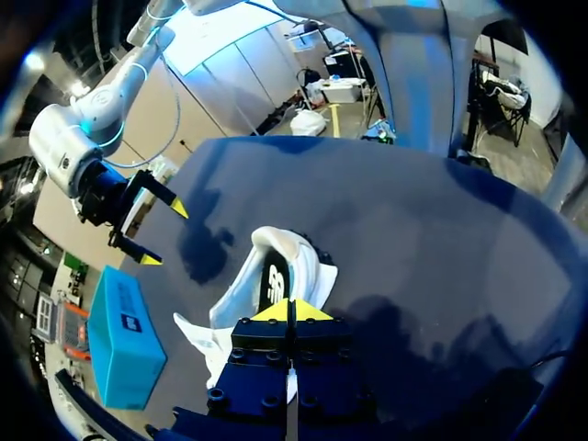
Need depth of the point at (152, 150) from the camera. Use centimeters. 145.6
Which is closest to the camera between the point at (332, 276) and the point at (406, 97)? point at (332, 276)
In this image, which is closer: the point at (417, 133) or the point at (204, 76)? point at (417, 133)
